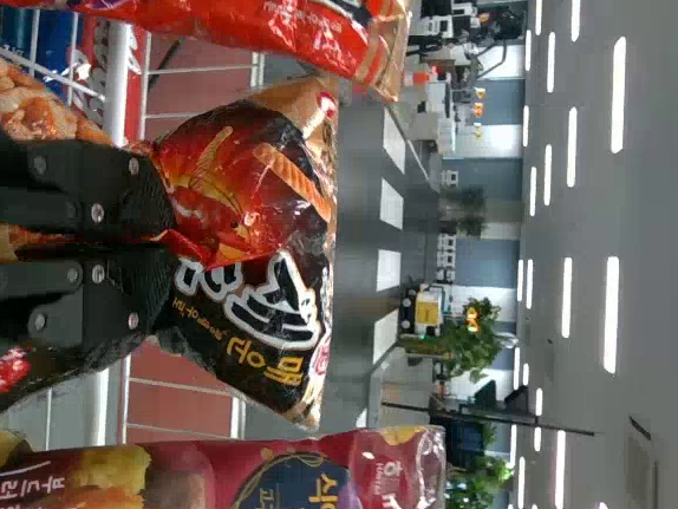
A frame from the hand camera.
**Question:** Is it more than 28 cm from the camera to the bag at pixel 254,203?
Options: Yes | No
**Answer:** No

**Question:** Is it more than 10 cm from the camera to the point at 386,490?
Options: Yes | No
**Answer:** Yes

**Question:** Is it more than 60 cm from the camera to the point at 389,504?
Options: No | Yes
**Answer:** No

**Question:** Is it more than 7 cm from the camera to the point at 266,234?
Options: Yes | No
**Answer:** Yes

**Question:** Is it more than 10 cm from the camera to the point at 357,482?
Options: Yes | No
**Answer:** Yes

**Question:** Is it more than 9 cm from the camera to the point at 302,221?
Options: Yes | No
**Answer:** Yes

